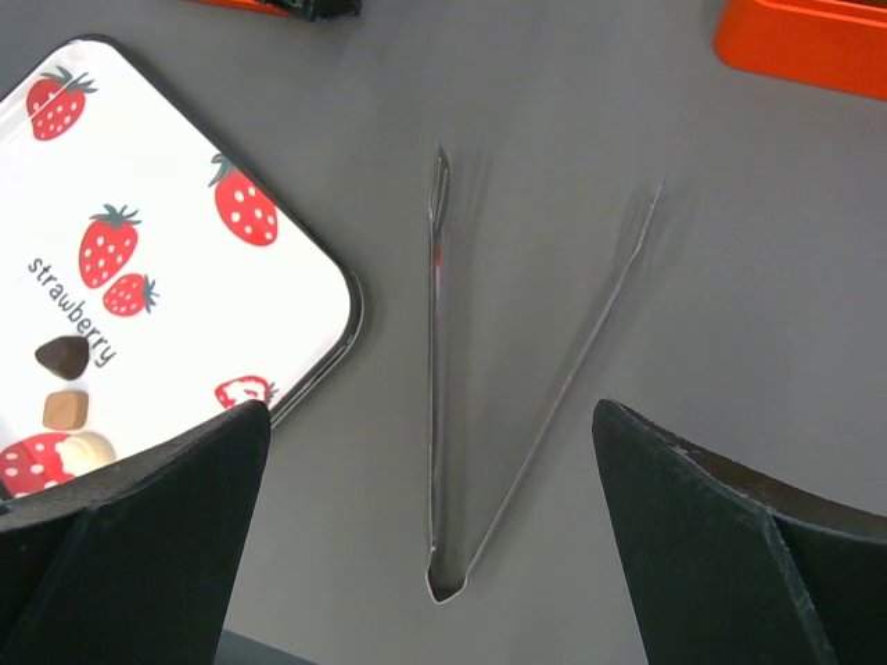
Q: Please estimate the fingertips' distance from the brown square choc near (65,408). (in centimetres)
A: My estimate: 32.9 centimetres.
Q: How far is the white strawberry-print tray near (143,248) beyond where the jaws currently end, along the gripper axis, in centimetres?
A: Around 21.9 centimetres to go.
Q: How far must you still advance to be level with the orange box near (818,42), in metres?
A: 0.251 metres from the fingertips.
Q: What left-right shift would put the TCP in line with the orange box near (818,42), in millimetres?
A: It's 223 millimetres right.
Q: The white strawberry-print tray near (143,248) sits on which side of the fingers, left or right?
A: Easy: left.
